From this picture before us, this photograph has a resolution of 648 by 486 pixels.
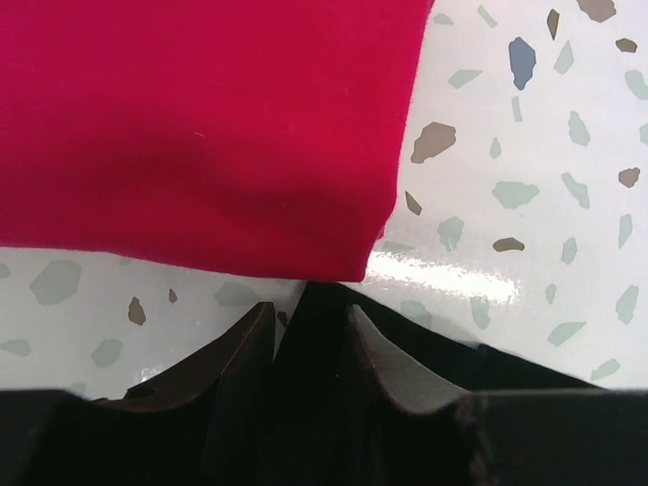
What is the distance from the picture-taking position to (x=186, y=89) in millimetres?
92

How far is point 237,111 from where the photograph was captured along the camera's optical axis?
0.094 metres

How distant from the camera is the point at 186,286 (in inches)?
5.84

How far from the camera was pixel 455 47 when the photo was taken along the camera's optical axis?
161 millimetres

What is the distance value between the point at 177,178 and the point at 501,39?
0.146 meters

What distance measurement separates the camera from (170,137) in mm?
94

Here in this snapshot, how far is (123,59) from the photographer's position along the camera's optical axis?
0.298ft

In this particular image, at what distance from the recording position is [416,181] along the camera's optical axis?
0.159 meters

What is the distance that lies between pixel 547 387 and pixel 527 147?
0.102m

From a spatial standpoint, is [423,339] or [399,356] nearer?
[399,356]

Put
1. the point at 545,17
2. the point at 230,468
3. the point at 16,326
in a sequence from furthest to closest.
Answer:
the point at 545,17, the point at 16,326, the point at 230,468

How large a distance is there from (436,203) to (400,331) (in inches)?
2.13

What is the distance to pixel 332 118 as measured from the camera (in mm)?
97

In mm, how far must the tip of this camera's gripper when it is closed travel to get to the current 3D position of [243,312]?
25

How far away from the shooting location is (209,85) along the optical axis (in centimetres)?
9.3

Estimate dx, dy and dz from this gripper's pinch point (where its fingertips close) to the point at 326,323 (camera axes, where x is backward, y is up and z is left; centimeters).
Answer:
(-0.5, -0.5, -0.7)

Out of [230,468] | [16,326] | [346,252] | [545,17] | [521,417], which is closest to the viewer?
[521,417]

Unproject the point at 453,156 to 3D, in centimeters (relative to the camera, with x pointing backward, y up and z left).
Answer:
(-16.1, 3.7, -5.0)

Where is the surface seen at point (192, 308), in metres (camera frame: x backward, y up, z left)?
(-0.149, -0.023, 0.052)

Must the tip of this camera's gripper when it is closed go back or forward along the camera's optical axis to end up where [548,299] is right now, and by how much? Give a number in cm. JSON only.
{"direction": "forward", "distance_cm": 1.9}

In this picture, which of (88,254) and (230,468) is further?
(88,254)

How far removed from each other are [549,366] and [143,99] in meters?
0.179

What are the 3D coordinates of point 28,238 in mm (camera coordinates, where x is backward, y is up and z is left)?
(-106, 2, 82)

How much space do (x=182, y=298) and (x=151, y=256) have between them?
36mm

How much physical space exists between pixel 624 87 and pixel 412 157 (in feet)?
0.337

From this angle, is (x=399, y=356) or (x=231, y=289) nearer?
(x=399, y=356)

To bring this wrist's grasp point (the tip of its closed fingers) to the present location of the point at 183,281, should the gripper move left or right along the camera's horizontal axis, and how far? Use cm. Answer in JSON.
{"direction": "left", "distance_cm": 4.7}
